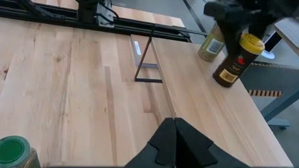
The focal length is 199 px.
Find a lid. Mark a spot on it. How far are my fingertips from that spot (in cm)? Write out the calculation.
Where the fingertips would meet: pixel (174, 127), depth ≈ 10.9 cm
Lid: pixel (247, 48), depth ≈ 35.9 cm
Forward = object depth − fingertip depth = 35.9 − 10.9 = 25.0 cm
Right of the fingertips ≈ 15.7 cm
Down from the fingertips ≈ -9.9 cm
Total distance = √(forward² + right² + down²) = √(25.0² + 15.7² + (-9.9)²) = 31.1 cm
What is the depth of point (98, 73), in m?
0.54
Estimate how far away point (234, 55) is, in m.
0.38
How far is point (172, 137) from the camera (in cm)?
7.8
